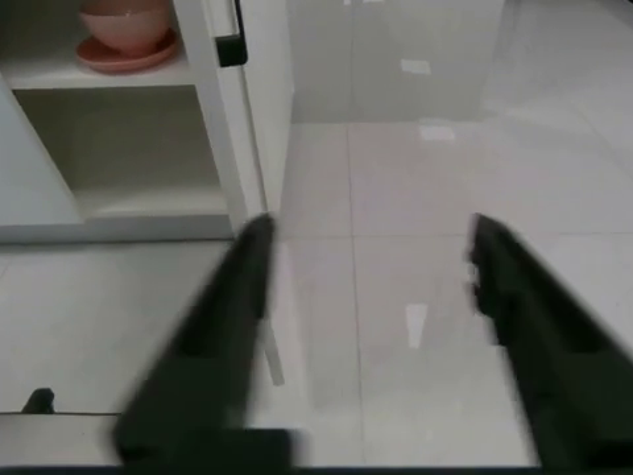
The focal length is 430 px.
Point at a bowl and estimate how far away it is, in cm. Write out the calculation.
Position in the image: (127, 24)
Opposite edges: (87, 28), (168, 28)
Span in the image = 168 − 87 = 81 px
Real span ≈ 12.8 cm
Depth = focal length × real span ÷ span in the image = 430 × 12.8 ÷ 81 = 68.0 cm
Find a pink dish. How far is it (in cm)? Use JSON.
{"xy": [103, 58], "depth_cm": 70.8}
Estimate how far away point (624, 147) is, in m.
1.182
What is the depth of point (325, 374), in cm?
76.3
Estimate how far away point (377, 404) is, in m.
0.722
